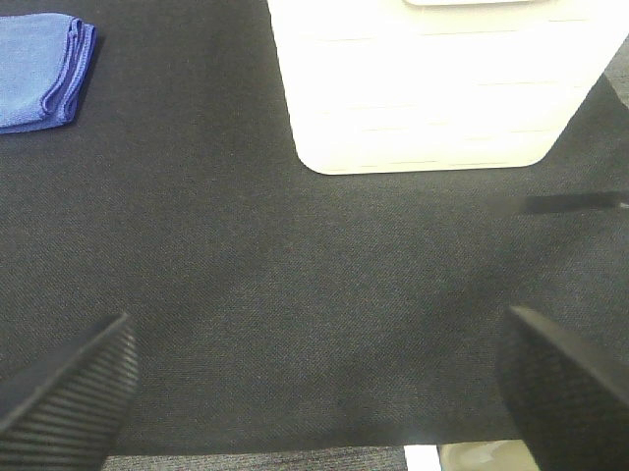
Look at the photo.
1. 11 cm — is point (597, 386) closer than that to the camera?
Yes
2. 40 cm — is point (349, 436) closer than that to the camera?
Yes
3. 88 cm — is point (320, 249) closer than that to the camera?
Yes
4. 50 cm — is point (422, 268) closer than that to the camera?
Yes
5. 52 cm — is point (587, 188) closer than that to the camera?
Yes
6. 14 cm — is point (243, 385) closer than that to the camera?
No
